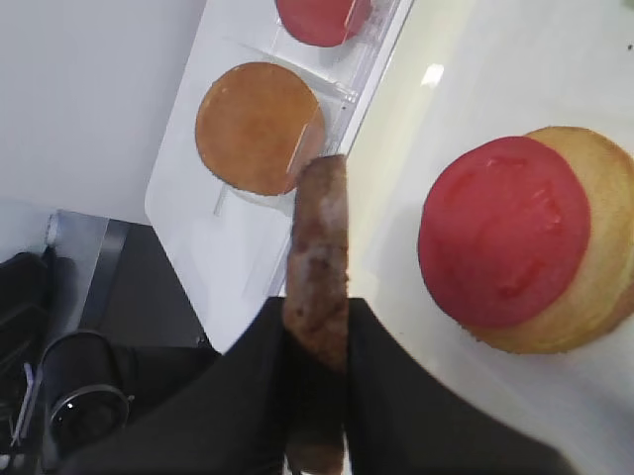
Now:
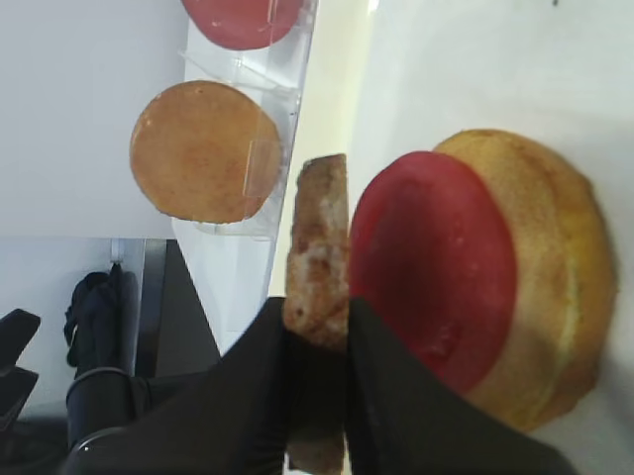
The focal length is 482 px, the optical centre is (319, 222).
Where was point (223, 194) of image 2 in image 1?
[269, 168]
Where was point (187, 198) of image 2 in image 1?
[238, 165]
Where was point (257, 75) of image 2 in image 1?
hidden
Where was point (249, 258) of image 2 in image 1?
[262, 236]
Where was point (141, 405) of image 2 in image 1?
[124, 366]
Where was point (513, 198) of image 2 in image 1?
[595, 173]
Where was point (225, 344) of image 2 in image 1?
[213, 319]
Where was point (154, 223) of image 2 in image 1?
[126, 204]
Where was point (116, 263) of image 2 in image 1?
[50, 246]
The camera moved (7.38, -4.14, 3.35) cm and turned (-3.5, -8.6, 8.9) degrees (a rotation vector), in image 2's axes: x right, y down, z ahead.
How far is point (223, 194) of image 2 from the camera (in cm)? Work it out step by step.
Match in image 1: (269, 168)
Lens distortion: small
Without the rotation = (269, 168) rotated by (3.5, 8.6, -8.9) degrees = (331, 141)
Disparity in x = 331 - 223 = 108 px
Pixels from centre = 331 - 319 = 12 px
Depth = (focal length · move right - pixels from centre · move ahead) / disparity = (482 · 7.38 - 12 · 3.35) / 108 = (3557.16 - 40.2) / 108 = 3516.96 / 108 = 32.6 cm
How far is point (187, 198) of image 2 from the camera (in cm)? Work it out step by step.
Match in image 1: (238, 165)
Lens distortion: small
Without the rotation = (238, 165) rotated by (3.5, 8.6, -8.9) degrees = (300, 144)
Disparity in x = 300 - 187 = 113 px
Pixels from centre = 300 - 319 = -19 px
Depth = (focal length · move right - pixels from centre · move ahead) / disparity = (482 · 7.38 - (-19) · 3.35) / 113 = (3557.16 - (-63.65)) / 113 = 3620.81 / 113 = 32.0 cm
